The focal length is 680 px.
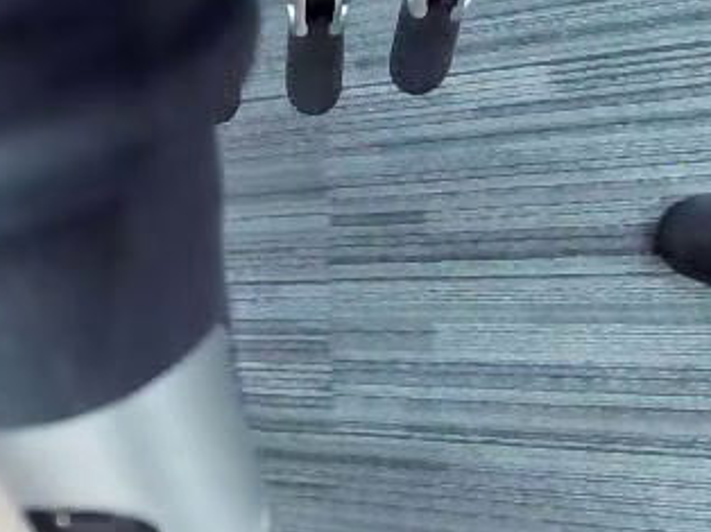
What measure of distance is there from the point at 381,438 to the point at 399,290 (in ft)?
0.428

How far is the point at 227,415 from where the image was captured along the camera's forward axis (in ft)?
0.216

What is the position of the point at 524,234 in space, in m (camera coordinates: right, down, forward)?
(0.135, -0.027, 0.596)

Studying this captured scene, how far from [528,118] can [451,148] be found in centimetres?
6.4

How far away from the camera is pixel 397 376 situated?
62.1 cm

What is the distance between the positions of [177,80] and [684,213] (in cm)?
57.3

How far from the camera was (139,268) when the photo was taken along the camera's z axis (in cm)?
5.0

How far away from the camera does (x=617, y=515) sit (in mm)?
583

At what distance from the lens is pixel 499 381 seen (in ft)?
1.973

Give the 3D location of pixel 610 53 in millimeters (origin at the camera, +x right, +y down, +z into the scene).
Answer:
(197, -169, 581)

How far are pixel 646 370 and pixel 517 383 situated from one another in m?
0.093

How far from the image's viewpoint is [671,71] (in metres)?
0.571

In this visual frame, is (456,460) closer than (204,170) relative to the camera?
No

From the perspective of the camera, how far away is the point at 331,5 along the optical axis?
0.514 ft

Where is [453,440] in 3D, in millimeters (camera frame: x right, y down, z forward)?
(79, 146, 610)

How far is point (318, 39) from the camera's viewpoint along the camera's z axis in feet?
0.555

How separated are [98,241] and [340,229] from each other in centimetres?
58.7

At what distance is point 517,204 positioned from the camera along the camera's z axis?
1.961 feet

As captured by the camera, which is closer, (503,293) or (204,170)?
(204,170)

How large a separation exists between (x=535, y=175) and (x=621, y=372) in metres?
0.167

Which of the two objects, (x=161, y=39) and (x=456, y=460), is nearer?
(x=161, y=39)
